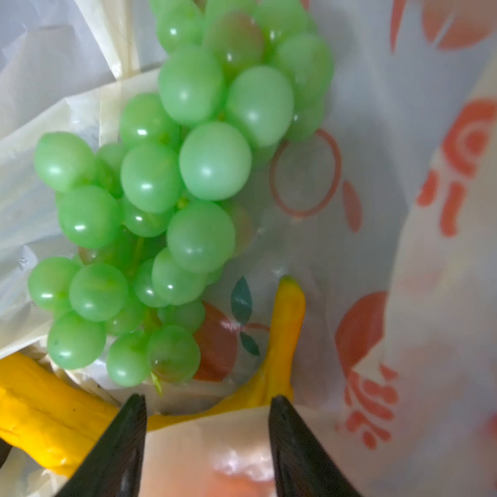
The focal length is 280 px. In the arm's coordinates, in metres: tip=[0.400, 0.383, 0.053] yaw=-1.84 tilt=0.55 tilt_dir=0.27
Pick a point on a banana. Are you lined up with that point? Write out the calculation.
Banana: at (63, 411)
Going straight down, the gripper lands at: (235, 355)
Gap right in the image ≈ -0.100 m
Gap up in the image ≈ -0.038 m
Image right, in the arm's axes = (cos(yaw), sin(yaw)) = (cos(-1.84), sin(-1.84)) = (-0.266, -0.964)
Image up, in the arm's axes = (-sin(yaw), cos(yaw)) = (0.964, -0.266)
Move = gap right × image right + gap up × image up = -0.100 × (-0.266, -0.964) + (-0.038) × (0.964, -0.266) = (-0.010, 0.107) m
Target = tip + move = (0.400, 0.383) + (-0.010, 0.107) = (0.390, 0.490) m
Length of the move = √((-0.010)² + 0.107²) = 0.107 m
Lined up (within 0.02 m)? 0.107 ≥ 0.02, so no
